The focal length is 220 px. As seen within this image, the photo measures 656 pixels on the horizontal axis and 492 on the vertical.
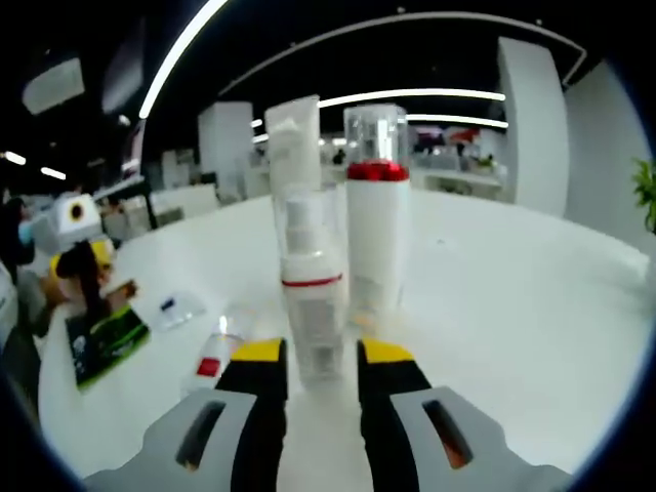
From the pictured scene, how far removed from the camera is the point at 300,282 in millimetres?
89

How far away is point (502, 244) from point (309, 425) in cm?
39.9

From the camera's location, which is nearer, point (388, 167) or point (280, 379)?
point (280, 379)

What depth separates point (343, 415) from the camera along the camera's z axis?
10.0 cm

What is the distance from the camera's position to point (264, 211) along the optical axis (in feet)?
1.957

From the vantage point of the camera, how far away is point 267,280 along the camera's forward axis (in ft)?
0.823

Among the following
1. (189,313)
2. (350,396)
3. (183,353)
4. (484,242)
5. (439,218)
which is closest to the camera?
(350,396)

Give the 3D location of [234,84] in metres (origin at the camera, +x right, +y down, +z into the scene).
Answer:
(-1.627, -2.897, 2.871)

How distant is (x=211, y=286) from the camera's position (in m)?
0.242

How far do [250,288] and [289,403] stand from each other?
14.9 centimetres

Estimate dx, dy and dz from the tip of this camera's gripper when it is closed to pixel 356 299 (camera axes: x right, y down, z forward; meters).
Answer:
(0.012, -0.015, 0.034)

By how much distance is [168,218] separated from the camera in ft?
5.161

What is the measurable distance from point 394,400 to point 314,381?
0.277 ft

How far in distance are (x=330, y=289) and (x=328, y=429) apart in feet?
0.281

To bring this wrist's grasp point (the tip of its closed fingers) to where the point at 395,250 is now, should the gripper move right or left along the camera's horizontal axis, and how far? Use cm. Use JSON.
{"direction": "right", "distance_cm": 3.3}

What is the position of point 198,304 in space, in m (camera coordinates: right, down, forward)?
(-0.139, 0.065, 0.205)

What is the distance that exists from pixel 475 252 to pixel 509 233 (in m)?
0.178

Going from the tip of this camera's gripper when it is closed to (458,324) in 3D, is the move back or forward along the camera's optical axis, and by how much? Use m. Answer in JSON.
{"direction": "forward", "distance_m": 0.029}

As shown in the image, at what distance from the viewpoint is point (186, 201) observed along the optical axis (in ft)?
5.660

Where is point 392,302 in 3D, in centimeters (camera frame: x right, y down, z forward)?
(4.9, 4.1, 15.1)

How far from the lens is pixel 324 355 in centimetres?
10.5

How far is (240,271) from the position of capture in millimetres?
276

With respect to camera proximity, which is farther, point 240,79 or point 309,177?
point 240,79

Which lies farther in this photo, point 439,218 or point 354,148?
point 439,218

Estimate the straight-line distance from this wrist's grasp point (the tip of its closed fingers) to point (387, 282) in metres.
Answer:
0.046

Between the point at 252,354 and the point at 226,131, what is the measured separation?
4711 mm

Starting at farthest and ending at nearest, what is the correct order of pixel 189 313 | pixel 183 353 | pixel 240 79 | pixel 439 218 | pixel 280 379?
1. pixel 240 79
2. pixel 439 218
3. pixel 189 313
4. pixel 183 353
5. pixel 280 379
